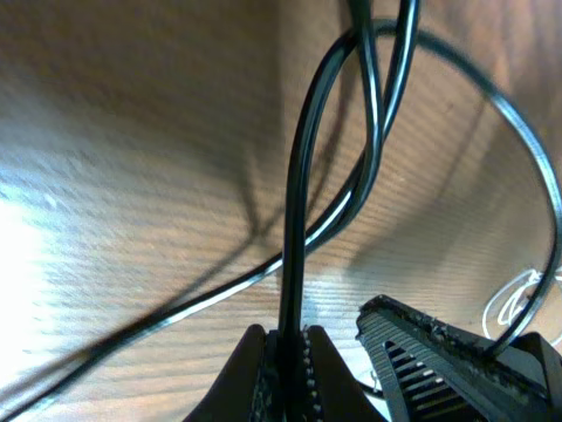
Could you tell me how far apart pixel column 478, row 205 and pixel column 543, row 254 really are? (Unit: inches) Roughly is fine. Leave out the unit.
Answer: 12
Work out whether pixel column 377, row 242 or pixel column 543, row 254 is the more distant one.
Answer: pixel column 543, row 254
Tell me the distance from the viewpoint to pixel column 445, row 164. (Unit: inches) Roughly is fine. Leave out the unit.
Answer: 7
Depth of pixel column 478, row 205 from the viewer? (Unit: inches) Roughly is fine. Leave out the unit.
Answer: 9
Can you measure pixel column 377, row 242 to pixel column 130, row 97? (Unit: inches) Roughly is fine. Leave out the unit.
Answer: 5
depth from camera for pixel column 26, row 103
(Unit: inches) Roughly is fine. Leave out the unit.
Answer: 3
